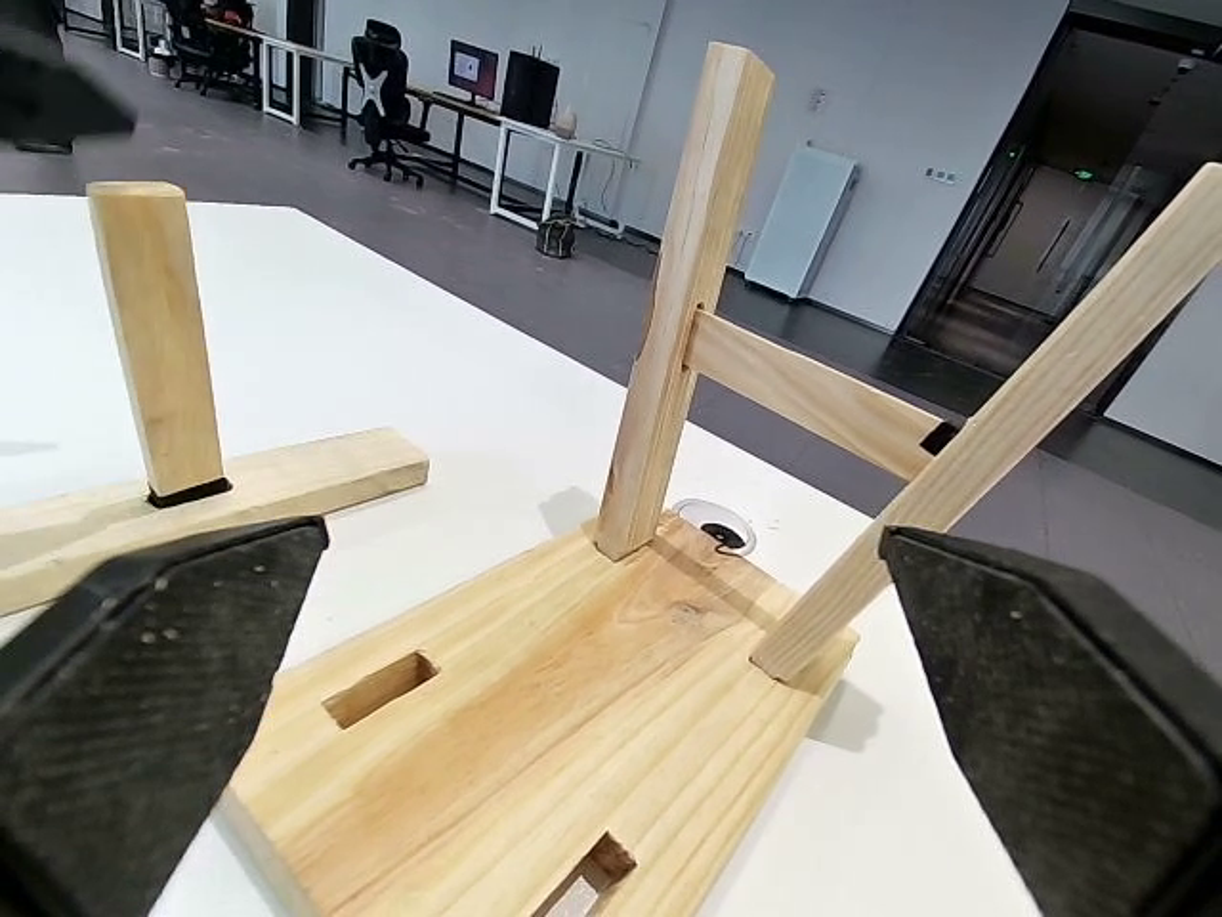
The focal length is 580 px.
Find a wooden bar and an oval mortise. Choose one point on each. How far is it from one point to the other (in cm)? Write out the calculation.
Wooden bar: at (736, 85), depth ≈ 21.0 cm
Oval mortise: at (396, 679), depth ≈ 20.3 cm
Difference across the image ≈ 24.5 cm
Depth difference = 21.0 - 20.3 = 0.7 cm
Total distance = √(difference across the image² + depth difference²) = √(24.5² + 0.7²) = 24.5 cm
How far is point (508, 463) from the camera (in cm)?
37.5
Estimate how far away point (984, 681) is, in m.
0.072
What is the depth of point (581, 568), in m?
0.276
